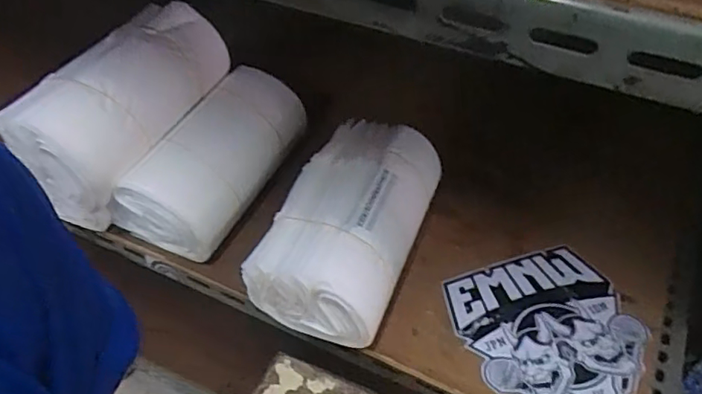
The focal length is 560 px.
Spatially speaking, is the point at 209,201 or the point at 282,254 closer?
the point at 282,254

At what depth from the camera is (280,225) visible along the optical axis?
1.874 feet

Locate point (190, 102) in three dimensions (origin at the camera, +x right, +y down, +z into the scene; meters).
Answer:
(-0.199, -0.116, 0.696)

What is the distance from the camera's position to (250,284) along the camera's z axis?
565 millimetres

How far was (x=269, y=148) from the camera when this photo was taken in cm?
71.7

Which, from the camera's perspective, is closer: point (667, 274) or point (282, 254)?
point (282, 254)

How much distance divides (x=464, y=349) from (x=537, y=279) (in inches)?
5.40

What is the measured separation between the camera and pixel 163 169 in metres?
0.595

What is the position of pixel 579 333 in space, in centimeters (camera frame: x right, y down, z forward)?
(24.4, 14.7, 59.3)

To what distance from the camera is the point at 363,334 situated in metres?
0.542

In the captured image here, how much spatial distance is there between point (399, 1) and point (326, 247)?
0.266 metres

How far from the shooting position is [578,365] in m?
0.568

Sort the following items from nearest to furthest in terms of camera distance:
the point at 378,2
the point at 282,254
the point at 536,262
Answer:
1. the point at 378,2
2. the point at 282,254
3. the point at 536,262

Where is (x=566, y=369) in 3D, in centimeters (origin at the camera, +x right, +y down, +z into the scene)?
(22.0, 17.7, 56.4)

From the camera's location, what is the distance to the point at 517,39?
0.312 meters

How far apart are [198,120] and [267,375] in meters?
0.325

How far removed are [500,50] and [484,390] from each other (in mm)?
363

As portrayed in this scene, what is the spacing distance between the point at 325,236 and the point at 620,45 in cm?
32.6

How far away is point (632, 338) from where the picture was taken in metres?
0.588

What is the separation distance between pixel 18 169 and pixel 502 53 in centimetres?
25.1

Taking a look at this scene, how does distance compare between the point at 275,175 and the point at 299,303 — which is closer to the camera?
the point at 299,303

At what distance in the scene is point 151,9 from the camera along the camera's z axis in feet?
2.145

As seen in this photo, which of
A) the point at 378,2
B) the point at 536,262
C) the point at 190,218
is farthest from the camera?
the point at 536,262
